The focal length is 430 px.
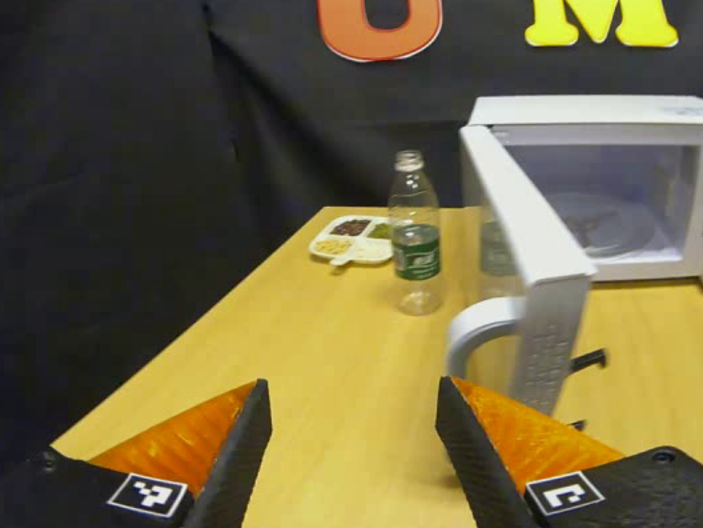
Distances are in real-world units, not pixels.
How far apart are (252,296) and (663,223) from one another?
59.0cm

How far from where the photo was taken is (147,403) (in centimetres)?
39.8

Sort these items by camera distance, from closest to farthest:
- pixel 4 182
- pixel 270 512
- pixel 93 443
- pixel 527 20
pixel 270 512
pixel 93 443
pixel 4 182
pixel 527 20

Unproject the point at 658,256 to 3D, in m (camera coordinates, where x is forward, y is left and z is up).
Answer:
(0.440, -0.387, -0.006)

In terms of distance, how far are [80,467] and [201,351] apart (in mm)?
420

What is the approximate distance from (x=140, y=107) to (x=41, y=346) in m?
0.592

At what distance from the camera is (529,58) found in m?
0.680

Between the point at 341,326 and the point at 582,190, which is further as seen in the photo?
the point at 582,190

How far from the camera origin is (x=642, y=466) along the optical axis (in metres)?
0.073

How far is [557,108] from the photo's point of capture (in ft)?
1.511

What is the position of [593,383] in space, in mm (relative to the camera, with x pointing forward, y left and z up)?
(345, -225, -138)

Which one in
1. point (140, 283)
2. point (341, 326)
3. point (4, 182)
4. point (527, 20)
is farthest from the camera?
point (140, 283)

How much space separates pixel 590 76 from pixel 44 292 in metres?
1.178

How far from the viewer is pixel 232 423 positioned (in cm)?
12.1

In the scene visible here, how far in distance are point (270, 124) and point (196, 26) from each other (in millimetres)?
308

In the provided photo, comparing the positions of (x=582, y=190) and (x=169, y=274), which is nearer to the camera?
(x=582, y=190)

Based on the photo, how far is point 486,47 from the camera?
692mm

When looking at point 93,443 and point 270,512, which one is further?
point 93,443

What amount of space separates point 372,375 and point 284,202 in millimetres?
619

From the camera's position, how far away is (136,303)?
827mm

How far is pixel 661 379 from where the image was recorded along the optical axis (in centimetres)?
32.2

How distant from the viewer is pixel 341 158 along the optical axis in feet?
2.808

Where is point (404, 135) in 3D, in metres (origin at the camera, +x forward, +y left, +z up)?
(0.804, -0.105, 0.288)
